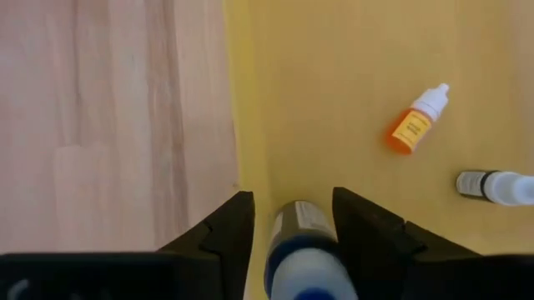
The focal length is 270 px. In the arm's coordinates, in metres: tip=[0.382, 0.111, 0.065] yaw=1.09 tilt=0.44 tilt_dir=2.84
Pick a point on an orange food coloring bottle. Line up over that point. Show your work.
Orange food coloring bottle: pixel (414, 125)
Spot straight below the gripper: (293, 187)
Error right in the image ≈ 0.072 m
Error up in the image ≈ 0.037 m
Image right, in the arm's axes = (cos(yaw), sin(yaw)) = (cos(1.09), sin(1.09)) = (0.462, 0.887)
Image up, in the arm's axes = (-sin(yaw), cos(yaw)) = (-0.887, 0.462)
Move = error right × image right + error up × image up = 0.072 × (0.462, 0.887) + 0.037 × (-0.887, 0.462) = (0.000, 0.081) m
Goal = tip + move = (0.382, 0.111) + (0.000, 0.081) = (0.382, 0.192) m
Distance to move = √(0.000² + 0.081²) = 0.081 m
Lined up to begin with (within 0.02 m)? 0.081 ≥ 0.02, so no
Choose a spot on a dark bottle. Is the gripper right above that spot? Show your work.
Dark bottle: pixel (492, 185)
Spot straight below the gripper: (293, 187)
Error right in the image ≈ 0.105 m
Error up in the image ≈ 0.003 m
Image right, in the arm's axes = (cos(yaw), sin(yaw)) = (cos(1.09), sin(1.09)) = (0.462, 0.887)
Image up, in the arm's axes = (-sin(yaw), cos(yaw)) = (-0.887, 0.462)
Move = error right × image right + error up × image up = 0.105 × (0.462, 0.887) + 0.003 × (-0.887, 0.462) = (0.046, 0.095) m
Goal = tip + move = (0.382, 0.111) + (0.046, 0.095) = (0.428, 0.206) m
Distance to move = √(0.046² + 0.095²) = 0.106 m
Lined up (within 0.02 m)? 0.106 ≥ 0.02, so no
